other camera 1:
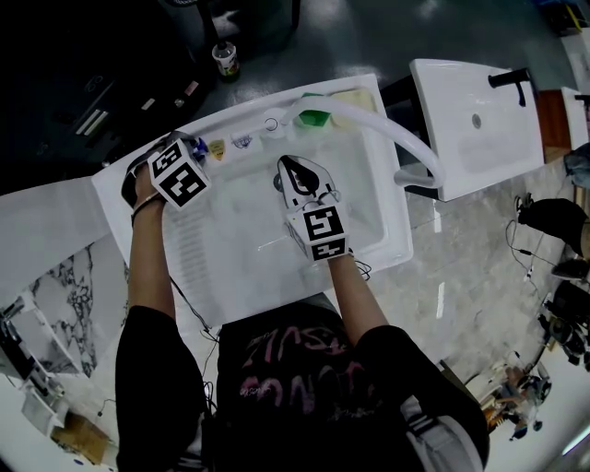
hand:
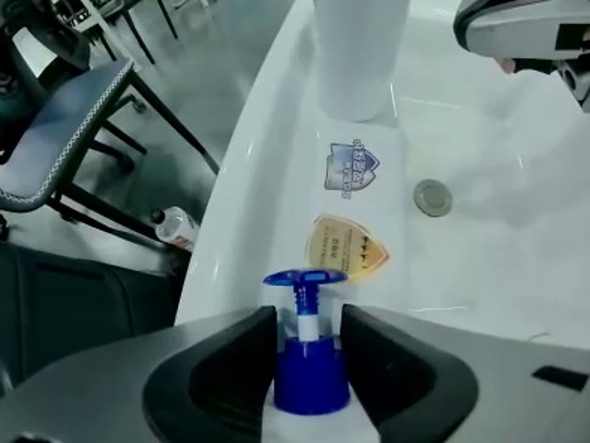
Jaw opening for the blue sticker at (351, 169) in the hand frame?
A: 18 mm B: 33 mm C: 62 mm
B

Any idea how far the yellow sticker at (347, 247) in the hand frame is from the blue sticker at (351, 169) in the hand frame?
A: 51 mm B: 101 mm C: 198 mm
A

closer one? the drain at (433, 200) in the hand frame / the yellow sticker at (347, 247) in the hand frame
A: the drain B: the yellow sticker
B

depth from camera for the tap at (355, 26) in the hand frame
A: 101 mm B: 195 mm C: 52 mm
A

